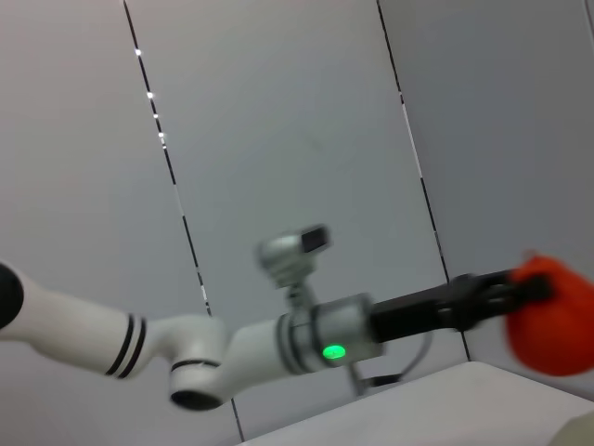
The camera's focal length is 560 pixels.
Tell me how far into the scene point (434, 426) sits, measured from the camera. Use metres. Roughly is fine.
The camera is 0.76 metres from point (434, 426).
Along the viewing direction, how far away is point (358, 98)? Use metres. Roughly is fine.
Approximately 0.94 metres.
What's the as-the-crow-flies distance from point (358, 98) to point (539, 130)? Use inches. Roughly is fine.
Best guess: 13 inches.
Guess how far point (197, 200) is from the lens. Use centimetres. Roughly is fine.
Its depth is about 86 centimetres.
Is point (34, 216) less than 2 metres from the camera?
Yes.
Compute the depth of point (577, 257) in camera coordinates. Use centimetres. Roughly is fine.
68 centimetres from the camera.
